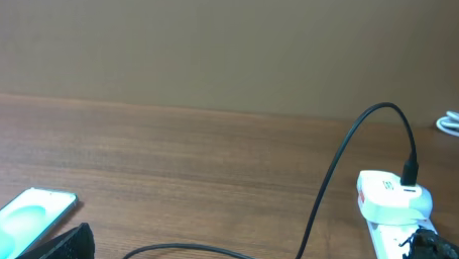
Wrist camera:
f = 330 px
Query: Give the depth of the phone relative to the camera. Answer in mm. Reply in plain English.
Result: The estimated depth of the phone from the camera is 334 mm.
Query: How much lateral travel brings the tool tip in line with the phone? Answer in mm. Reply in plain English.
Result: Lining my fingers up with the phone takes a sideways move of 242 mm to the left.
